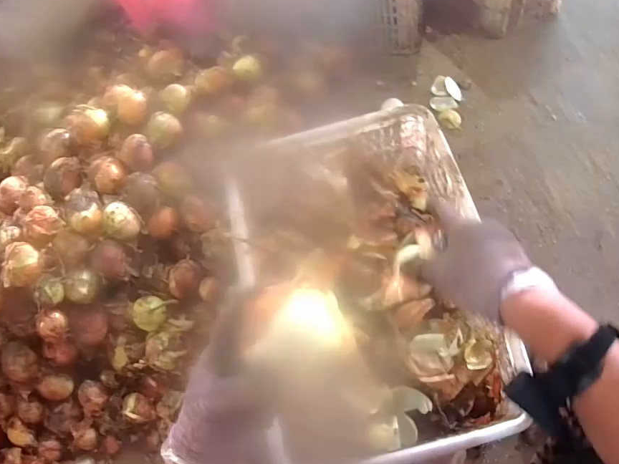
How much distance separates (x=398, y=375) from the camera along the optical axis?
1.983 feet

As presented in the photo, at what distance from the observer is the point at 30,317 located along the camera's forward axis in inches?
29.47

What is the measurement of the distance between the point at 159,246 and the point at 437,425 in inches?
25.18

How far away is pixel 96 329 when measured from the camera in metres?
0.80

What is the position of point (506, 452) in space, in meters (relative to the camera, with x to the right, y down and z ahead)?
(0.365, 0.395, 0.674)

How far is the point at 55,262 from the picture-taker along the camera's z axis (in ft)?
2.45

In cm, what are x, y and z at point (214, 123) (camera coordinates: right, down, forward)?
(-20.6, -24.0, 93.0)

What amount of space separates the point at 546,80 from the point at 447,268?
92.1 centimetres

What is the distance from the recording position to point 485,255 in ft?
1.19

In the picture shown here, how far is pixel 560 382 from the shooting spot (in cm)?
29.5

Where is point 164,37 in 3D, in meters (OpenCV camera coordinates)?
(-0.413, -0.572, 1.145)

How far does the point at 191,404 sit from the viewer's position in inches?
11.85

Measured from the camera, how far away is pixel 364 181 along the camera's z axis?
721 millimetres

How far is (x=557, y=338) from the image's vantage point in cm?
29.8
